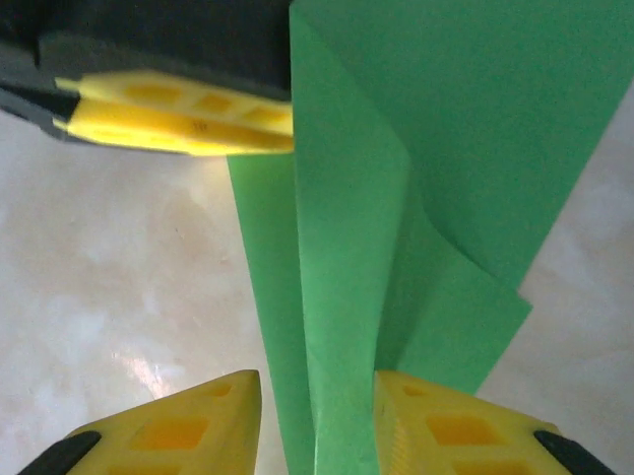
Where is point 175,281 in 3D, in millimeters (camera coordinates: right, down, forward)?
(-44, 14, 124)

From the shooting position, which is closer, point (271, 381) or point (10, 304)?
point (271, 381)

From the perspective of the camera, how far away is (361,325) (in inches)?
3.87

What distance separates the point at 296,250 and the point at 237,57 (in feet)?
0.211

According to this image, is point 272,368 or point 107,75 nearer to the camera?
point 107,75

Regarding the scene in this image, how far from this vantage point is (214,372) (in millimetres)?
116

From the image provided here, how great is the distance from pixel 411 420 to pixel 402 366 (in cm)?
3.8

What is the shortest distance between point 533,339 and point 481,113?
0.063 meters

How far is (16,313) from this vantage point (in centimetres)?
13.3

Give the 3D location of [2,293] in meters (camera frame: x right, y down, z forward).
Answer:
(-0.108, 0.019, 0.135)

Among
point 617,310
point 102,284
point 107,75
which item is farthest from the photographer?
point 102,284

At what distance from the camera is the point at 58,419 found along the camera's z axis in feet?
0.402

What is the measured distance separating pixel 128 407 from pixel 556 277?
128 millimetres

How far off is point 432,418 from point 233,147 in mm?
84

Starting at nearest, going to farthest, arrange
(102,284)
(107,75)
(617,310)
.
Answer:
(107,75)
(617,310)
(102,284)

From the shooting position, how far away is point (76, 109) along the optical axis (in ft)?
0.288

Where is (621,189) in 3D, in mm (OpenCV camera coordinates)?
(81, -13, 106)

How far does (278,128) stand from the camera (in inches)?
3.73

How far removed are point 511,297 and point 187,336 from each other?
9.3 centimetres

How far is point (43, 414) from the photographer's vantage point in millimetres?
124

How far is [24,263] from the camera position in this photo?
0.136 meters

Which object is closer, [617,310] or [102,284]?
[617,310]

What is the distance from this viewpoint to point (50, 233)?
5.37 inches
